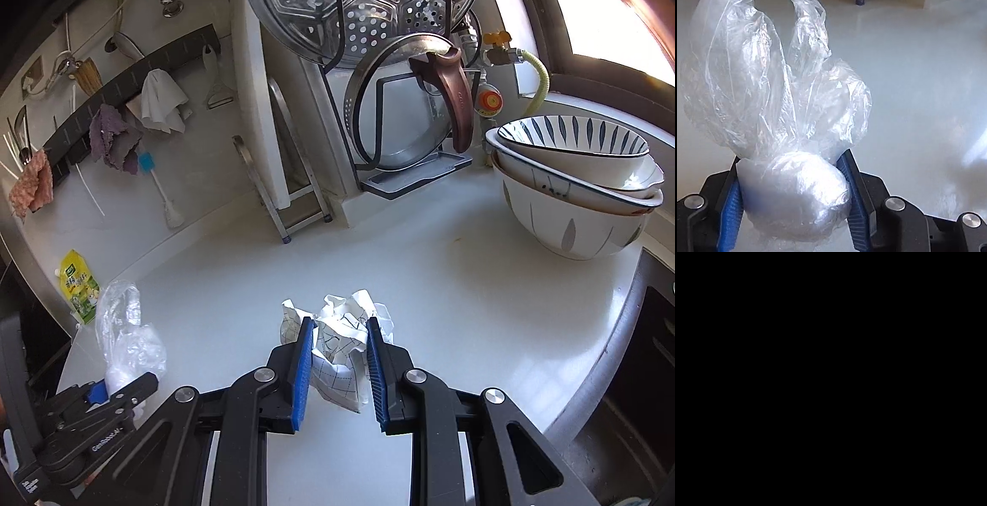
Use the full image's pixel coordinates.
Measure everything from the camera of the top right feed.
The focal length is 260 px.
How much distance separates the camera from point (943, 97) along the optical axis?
0.236 m

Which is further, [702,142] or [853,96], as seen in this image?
[702,142]

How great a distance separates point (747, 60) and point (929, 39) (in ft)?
0.875

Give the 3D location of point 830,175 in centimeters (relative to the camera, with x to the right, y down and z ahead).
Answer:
(0.0, 1.7, 9.0)

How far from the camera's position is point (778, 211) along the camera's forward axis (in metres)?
0.086

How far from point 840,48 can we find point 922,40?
10.6 cm

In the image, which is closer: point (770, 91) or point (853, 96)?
point (770, 91)

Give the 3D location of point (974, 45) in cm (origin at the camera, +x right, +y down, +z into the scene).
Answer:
(18.9, -9.5, 29.6)

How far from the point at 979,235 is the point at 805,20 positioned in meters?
0.109

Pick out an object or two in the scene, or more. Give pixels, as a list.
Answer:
- crumpled clear plastic bag [768, 65]

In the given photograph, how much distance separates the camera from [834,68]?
11.5 centimetres

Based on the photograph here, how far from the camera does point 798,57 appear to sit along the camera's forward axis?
0.365 ft

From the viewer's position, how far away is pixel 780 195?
0.278 feet

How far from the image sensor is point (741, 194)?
0.096 m

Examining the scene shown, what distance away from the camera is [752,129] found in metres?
0.090

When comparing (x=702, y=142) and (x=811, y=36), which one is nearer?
(x=811, y=36)

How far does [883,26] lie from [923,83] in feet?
0.323

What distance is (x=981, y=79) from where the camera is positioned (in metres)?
0.259
